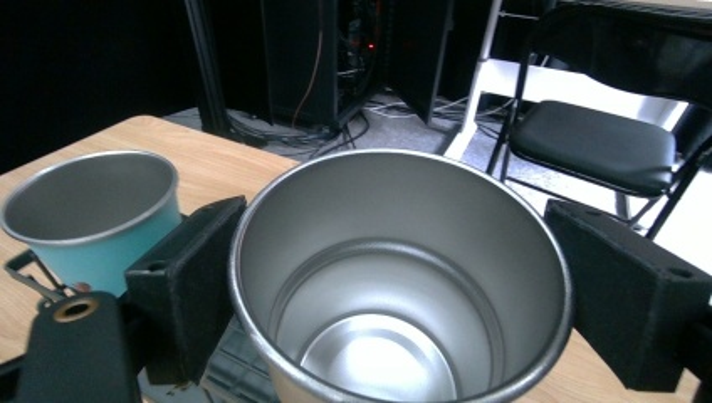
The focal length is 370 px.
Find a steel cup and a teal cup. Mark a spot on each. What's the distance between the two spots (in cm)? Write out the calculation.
Steel cup: pixel (395, 277), depth ≈ 13.0 cm
Teal cup: pixel (91, 219), depth ≈ 24.0 cm
Offset in the image plane ≈ 19.0 cm
Depth offset = 24.0 − 13.0 = 11.0 cm
Straight-line distance = √(offset in the image plane² + depth offset²) = √(19.0² + 11.0²) = 22.0 cm
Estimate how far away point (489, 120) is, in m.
1.977
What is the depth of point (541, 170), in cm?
163.3
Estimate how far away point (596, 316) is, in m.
0.073
